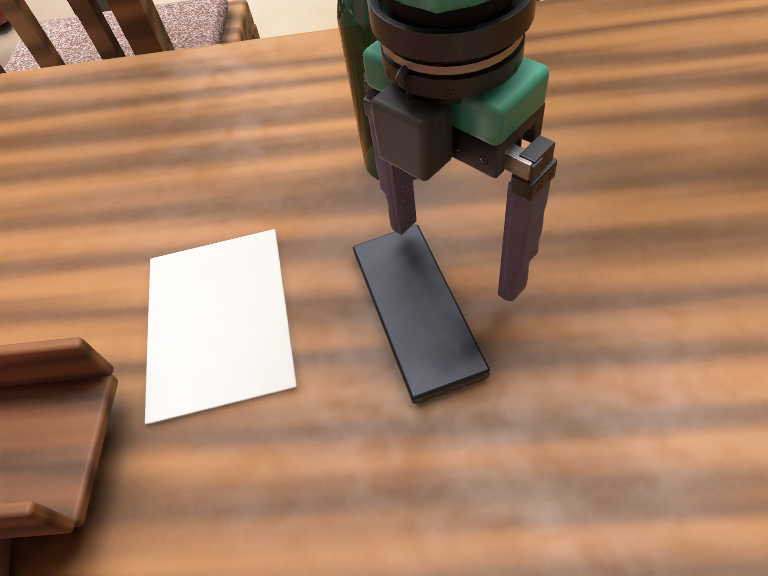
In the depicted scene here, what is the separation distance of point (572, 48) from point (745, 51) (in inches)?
5.83

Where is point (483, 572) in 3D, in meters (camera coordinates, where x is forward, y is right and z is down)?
(0.298, 0.052, 0.148)

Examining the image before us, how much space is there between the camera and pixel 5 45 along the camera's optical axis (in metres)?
2.218

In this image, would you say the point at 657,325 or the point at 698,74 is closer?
the point at 657,325

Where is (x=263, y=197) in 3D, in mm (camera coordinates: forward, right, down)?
(473, -100, -75)

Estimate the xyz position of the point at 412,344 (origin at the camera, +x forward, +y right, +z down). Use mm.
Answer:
(367, 18, 36)

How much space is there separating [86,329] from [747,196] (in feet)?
1.614

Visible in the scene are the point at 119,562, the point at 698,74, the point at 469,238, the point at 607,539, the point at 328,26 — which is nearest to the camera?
the point at 607,539

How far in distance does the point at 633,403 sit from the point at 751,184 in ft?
0.683

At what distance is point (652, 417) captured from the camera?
333 millimetres

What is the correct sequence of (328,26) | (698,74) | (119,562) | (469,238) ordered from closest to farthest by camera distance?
1. (119,562)
2. (469,238)
3. (698,74)
4. (328,26)

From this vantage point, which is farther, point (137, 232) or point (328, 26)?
point (328, 26)

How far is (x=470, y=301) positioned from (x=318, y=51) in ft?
1.116

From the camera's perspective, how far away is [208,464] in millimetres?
348

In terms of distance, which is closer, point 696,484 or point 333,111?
point 696,484

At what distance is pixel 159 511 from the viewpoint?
0.335 meters

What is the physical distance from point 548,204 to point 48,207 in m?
0.421

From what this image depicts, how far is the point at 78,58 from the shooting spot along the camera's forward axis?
106.4 centimetres

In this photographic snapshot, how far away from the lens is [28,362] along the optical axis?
13.26 inches

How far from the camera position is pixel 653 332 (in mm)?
364

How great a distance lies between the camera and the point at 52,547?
33.0cm

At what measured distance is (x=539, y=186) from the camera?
0.271 metres

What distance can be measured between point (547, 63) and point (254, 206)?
0.301 m
